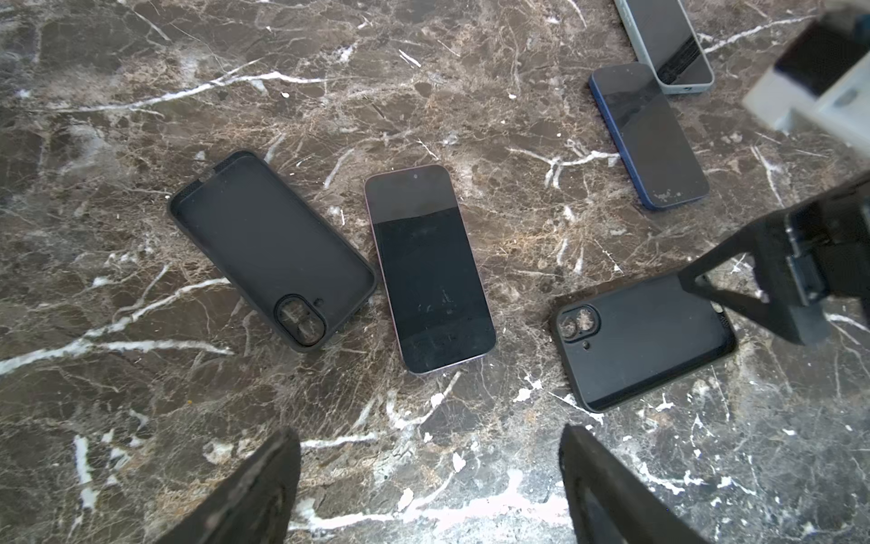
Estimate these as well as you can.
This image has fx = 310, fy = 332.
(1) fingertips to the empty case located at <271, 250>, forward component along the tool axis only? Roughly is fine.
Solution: 6 in
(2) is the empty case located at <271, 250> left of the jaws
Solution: yes
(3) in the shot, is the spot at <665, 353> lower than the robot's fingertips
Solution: no
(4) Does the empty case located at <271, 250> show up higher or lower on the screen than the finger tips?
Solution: higher
